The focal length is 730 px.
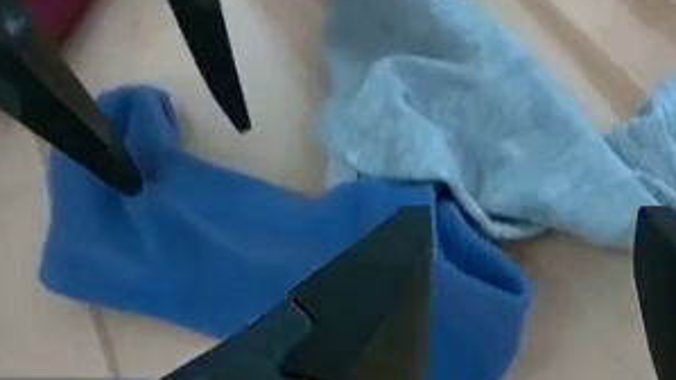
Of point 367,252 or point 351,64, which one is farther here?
point 351,64

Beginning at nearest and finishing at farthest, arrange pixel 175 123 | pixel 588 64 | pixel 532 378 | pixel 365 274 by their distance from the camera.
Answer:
pixel 365 274 → pixel 532 378 → pixel 588 64 → pixel 175 123

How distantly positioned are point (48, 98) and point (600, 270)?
14.8cm

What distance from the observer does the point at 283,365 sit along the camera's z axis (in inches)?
2.52

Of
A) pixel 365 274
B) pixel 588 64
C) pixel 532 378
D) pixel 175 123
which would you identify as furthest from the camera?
pixel 175 123

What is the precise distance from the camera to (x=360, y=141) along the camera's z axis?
7.94 inches

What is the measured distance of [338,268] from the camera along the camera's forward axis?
8.4cm

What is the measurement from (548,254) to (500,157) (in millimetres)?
30

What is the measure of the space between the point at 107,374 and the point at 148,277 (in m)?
0.032

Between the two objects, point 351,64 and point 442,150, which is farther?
point 351,64

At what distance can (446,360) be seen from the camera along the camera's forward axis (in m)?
0.179

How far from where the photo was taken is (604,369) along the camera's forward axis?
0.183 m

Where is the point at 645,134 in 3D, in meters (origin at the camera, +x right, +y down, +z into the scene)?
(0.083, -0.014, 0.187)

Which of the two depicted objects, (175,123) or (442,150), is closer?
(442,150)

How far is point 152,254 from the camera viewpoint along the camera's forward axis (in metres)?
0.227

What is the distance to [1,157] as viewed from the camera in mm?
291

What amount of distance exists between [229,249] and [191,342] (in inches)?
1.41

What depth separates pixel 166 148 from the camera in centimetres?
23.3

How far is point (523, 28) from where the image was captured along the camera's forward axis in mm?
235

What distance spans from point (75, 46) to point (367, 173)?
160 millimetres

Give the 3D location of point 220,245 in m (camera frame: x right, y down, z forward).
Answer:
(-0.031, 0.015, 0.213)

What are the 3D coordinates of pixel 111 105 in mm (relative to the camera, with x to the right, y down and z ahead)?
(-71, -28, 249)

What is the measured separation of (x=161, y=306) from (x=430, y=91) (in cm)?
10.0
